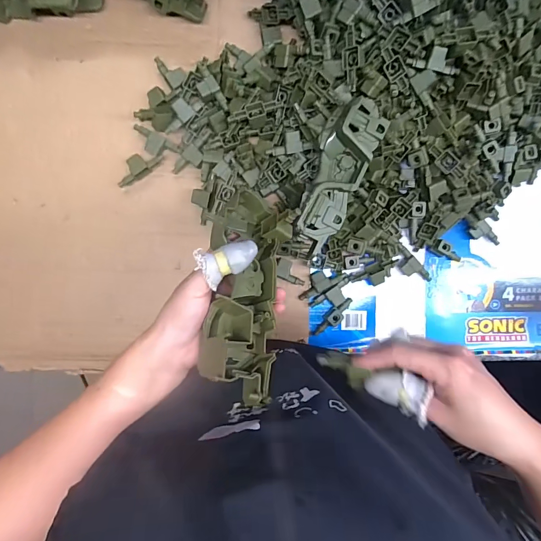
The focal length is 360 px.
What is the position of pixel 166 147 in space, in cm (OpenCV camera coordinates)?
(-13.6, -16.1, 47.7)

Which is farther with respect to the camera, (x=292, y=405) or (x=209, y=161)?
(x=209, y=161)

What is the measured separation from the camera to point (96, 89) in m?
0.48

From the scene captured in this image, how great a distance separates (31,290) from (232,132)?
1.104 feet

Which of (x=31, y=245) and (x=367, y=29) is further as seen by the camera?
(x=31, y=245)

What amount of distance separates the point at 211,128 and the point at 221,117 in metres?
0.02

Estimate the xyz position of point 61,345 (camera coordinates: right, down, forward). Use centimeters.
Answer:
(-27.9, 10.1, 48.8)

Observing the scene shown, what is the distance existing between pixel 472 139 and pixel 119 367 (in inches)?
19.02

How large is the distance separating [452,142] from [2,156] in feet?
1.92

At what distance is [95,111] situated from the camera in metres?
0.48

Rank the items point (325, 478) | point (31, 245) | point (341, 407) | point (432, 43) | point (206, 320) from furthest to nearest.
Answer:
point (31, 245), point (432, 43), point (206, 320), point (341, 407), point (325, 478)

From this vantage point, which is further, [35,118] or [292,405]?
[35,118]

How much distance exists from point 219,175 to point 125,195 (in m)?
0.13

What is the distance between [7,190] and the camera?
0.48m

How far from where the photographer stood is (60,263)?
1.593 feet

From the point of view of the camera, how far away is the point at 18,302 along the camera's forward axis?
0.48m

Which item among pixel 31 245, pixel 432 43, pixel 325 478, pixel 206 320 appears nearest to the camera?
pixel 325 478

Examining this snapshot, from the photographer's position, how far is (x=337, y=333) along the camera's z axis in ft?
1.65

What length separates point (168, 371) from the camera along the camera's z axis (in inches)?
11.60

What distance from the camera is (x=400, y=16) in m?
0.41

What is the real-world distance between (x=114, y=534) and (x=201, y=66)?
0.47 m

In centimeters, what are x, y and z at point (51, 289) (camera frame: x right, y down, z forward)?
(-29.2, 2.5, 48.6)

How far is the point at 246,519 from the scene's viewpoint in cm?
16.4
